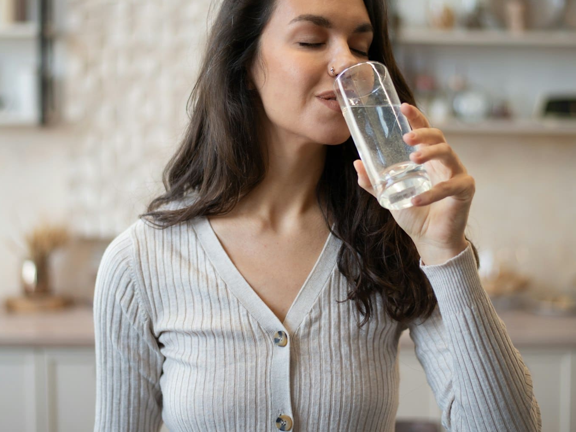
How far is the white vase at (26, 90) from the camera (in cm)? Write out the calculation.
Endpoints: (27, 66), (27, 118)
Actual size ≈ 21.7 cm
Apparent size = 118 - 66 = 52 px
Focal length ≈ 740 px
Depth = focal length * actual size / apparent size = 740 * 21.7 / 52 = 308.8 cm
